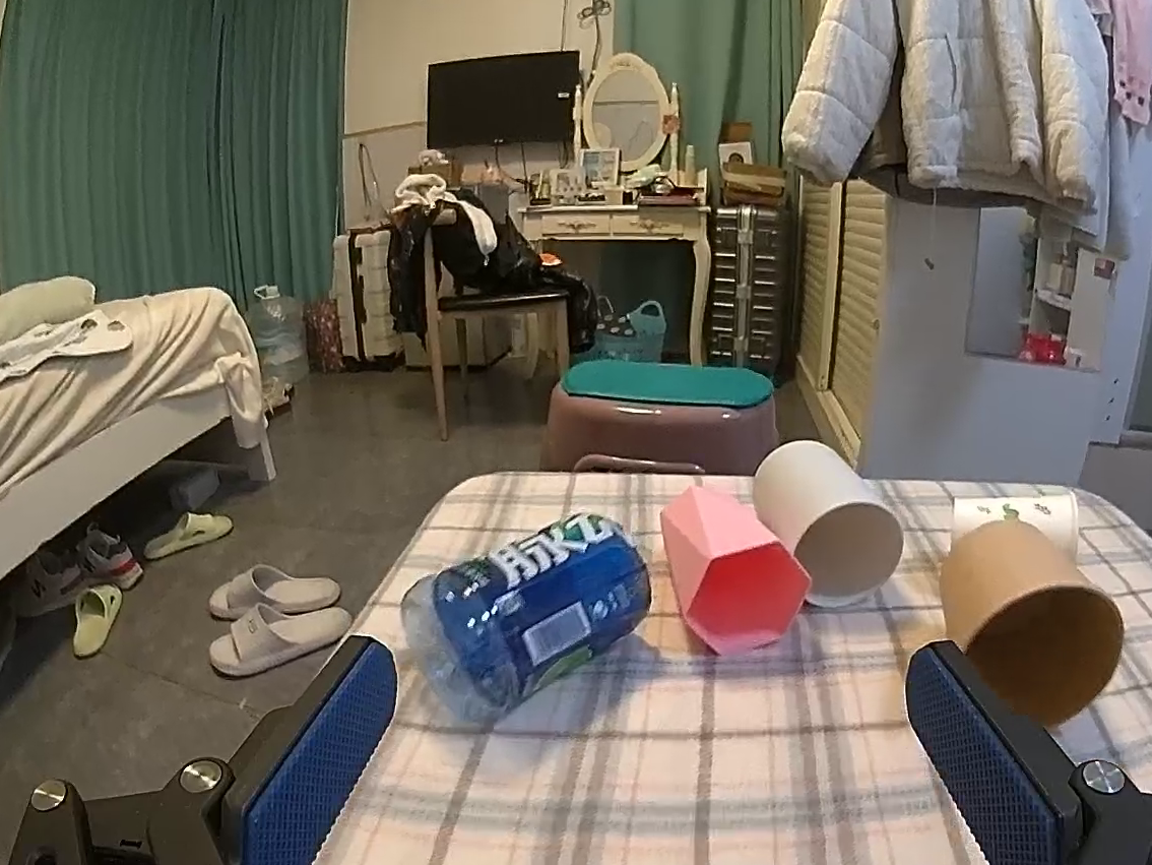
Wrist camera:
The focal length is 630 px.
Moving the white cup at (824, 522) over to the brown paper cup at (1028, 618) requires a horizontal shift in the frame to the right.
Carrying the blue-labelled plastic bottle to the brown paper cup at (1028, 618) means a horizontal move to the right in the frame.
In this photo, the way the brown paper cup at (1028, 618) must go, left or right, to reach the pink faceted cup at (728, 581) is left.
